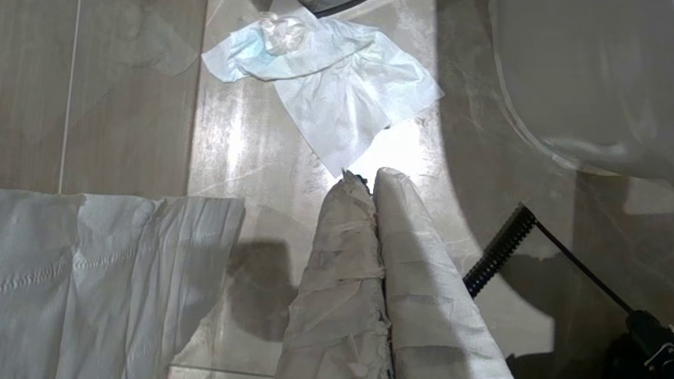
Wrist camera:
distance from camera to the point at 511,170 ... 64 cm.
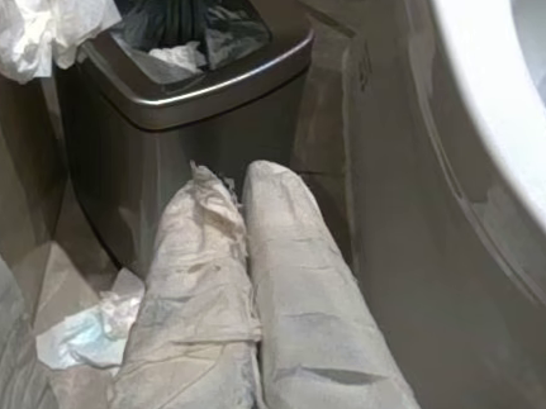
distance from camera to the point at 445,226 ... 55 cm.
